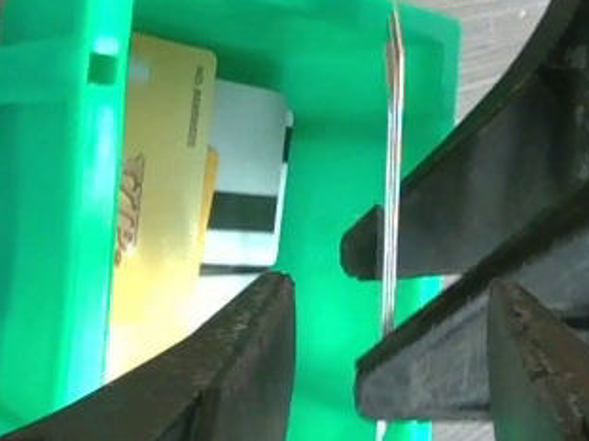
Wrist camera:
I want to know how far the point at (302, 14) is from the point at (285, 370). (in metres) Roughly 0.107m in a straight line.
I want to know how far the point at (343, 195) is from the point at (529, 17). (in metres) Roughly 0.187m in a straight line.
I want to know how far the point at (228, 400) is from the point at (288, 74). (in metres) Roughly 0.192m in a straight line.
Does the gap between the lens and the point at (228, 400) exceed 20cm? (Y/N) N.
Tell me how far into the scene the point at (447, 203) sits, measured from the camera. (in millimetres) I'd say 220mm.
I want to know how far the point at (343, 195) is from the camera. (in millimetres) Its depth is about 277mm.
